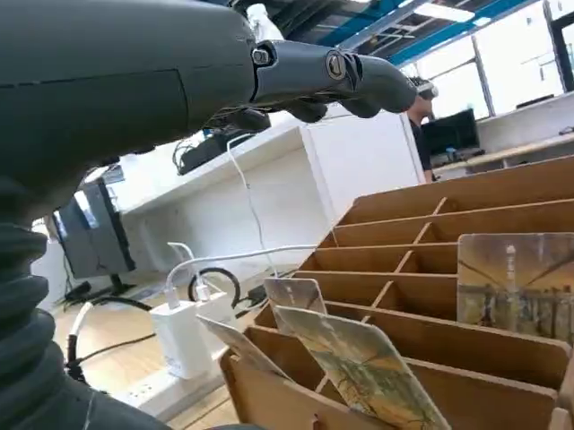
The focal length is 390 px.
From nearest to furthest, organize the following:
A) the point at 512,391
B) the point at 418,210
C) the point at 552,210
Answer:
the point at 512,391, the point at 552,210, the point at 418,210

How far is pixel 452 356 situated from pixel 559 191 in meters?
0.110

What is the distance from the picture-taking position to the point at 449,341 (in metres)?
0.165

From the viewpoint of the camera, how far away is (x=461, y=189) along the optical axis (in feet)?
0.800

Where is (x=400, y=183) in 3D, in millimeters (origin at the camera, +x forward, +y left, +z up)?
(571, -172, 48)

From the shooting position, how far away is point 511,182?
216mm

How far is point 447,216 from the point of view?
228mm

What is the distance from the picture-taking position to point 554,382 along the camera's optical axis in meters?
0.129

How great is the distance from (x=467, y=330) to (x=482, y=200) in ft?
0.350

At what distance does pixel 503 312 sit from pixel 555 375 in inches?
1.33

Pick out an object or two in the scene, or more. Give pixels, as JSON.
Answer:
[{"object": "rack", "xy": [482, 260]}]

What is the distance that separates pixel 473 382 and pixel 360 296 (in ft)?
0.370

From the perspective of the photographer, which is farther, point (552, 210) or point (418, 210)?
point (418, 210)

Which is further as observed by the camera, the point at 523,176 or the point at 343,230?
the point at 343,230

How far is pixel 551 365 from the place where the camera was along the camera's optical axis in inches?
5.11

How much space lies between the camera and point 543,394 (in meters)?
0.114

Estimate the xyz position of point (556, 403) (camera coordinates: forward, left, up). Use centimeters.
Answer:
(11.1, -8.3, -5.8)

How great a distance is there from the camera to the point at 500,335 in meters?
0.145
